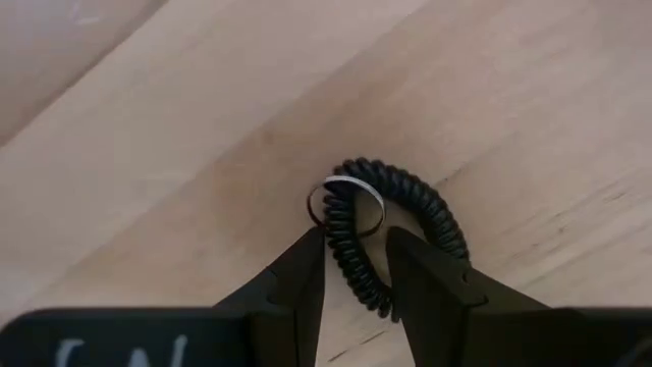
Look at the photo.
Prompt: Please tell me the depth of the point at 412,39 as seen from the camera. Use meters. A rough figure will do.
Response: approximately 0.09m

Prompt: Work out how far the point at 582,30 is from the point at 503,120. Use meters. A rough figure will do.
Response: approximately 0.03m

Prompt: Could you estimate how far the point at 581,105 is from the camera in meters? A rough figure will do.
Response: approximately 0.09m

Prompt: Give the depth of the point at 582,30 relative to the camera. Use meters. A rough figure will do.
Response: approximately 0.09m

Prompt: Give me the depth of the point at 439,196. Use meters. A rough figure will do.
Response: approximately 0.10m

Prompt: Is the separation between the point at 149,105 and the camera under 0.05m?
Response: no

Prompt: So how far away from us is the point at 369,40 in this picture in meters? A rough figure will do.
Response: approximately 0.09m

